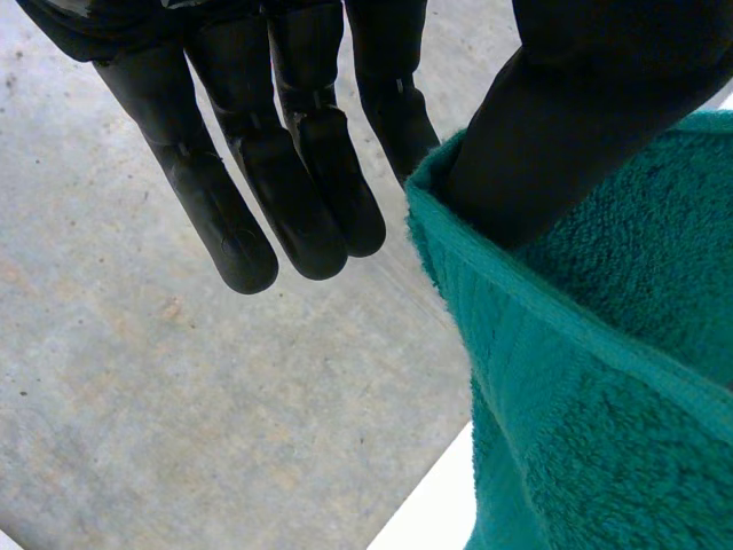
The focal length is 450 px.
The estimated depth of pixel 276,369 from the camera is 60.9 centimetres.
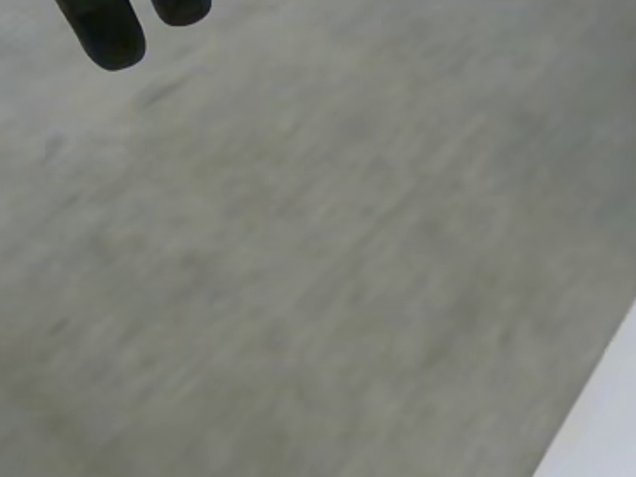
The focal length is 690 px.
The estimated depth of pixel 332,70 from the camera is 84.8 centimetres.
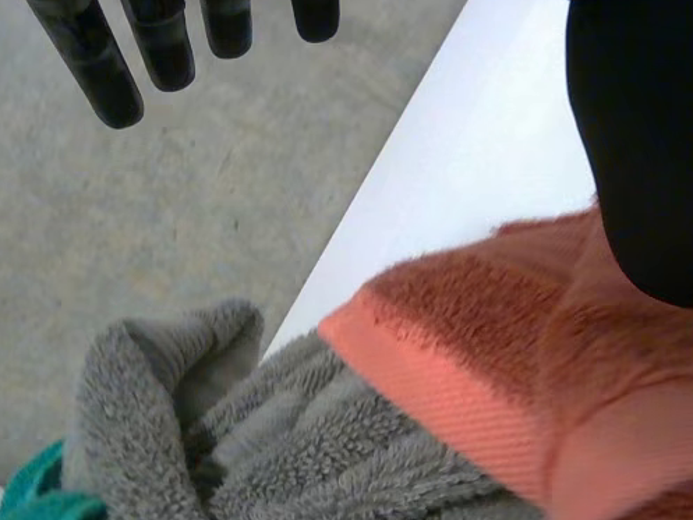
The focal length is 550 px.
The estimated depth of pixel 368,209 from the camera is 55.3 centimetres.
